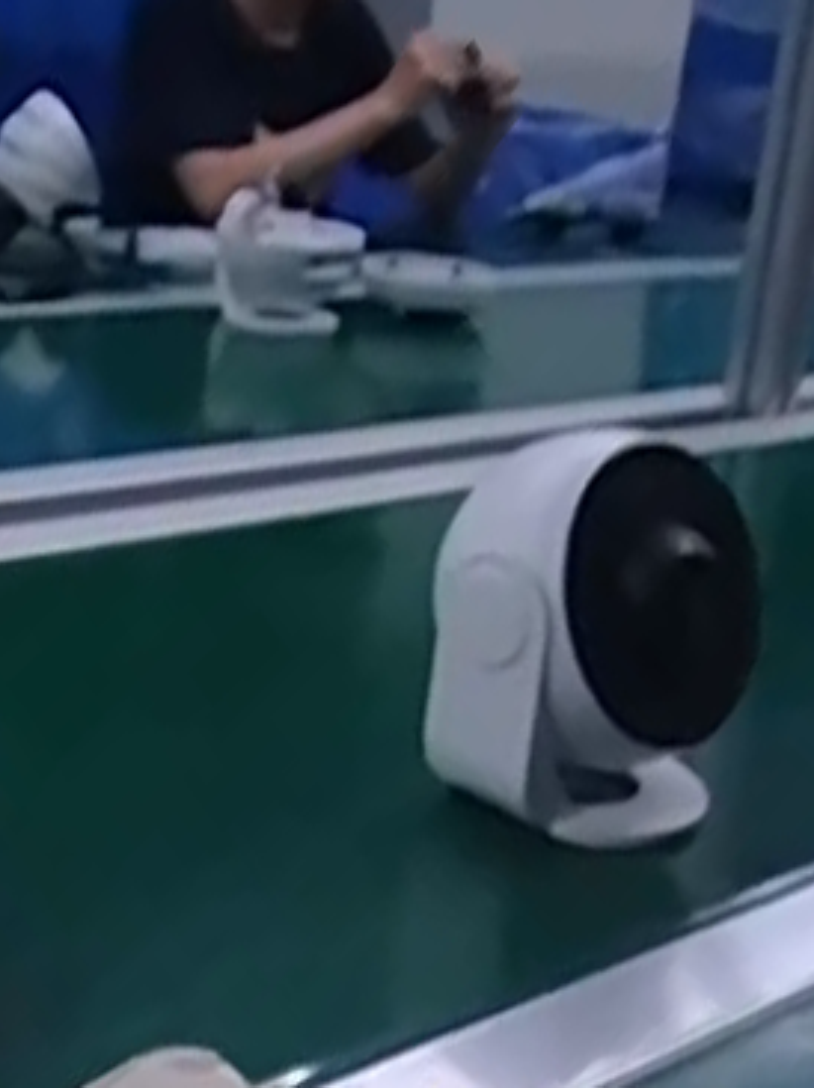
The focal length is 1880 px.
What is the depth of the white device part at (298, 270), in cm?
147.3
